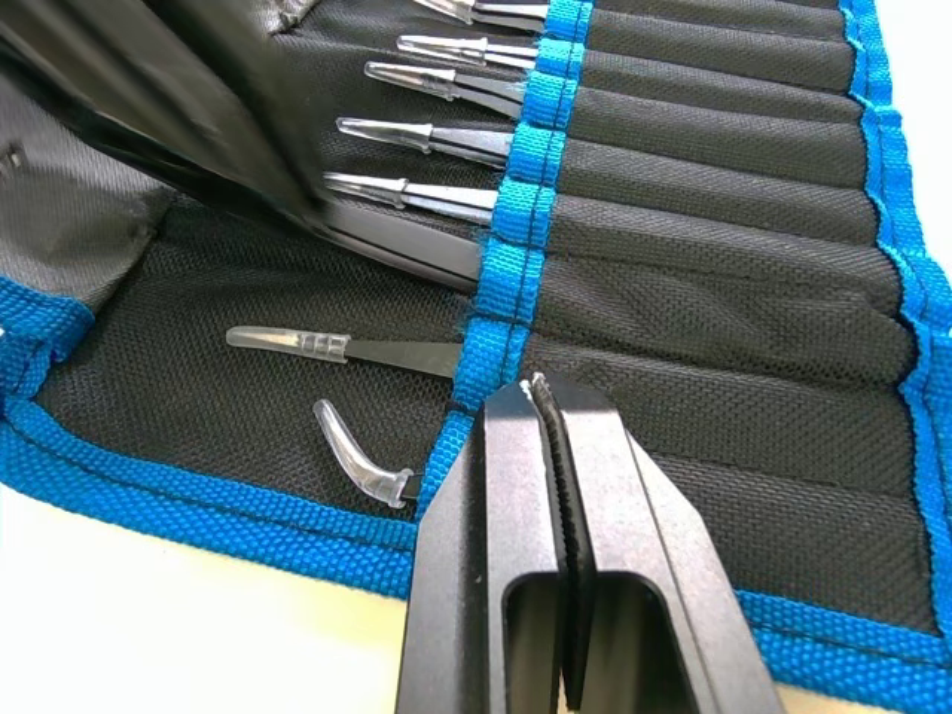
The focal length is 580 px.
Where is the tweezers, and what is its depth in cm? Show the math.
Position in the image: (487, 148)
Edge pixels: (344, 132), (510, 151)
Size in pixels = √((510 − 344)² + (151 − 132)²) = 167 px
True size ≈ 4.5 cm
Distance = focal length × true size / size in pixels = 580 × 4.5 / 167 = 15.6 cm
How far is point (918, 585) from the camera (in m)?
0.095
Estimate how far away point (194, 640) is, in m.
0.098
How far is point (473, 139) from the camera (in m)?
0.149
